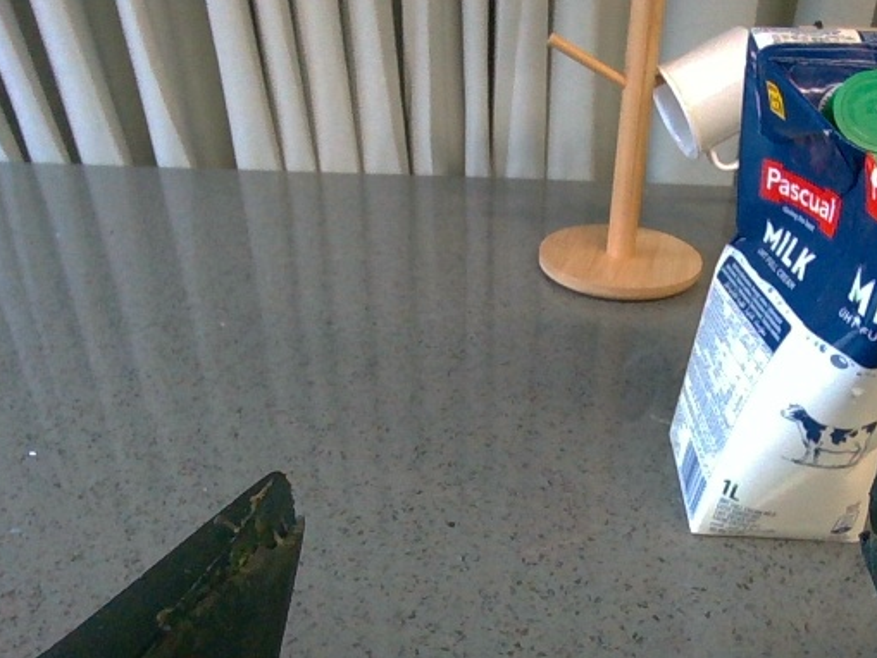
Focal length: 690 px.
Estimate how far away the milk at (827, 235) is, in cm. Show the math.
True size ≈ 19.6 cm
Edge pixels: (767, 536), (868, 32)
Size in the image = √((868 - 767)² + (536 - 32)²) = 514 px
Distance from the camera = focal length · true size / size in the image = 690 · 19.6 / 514 = 26.3 cm
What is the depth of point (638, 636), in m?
0.251
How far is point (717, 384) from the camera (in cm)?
28.9
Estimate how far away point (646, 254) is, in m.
0.543
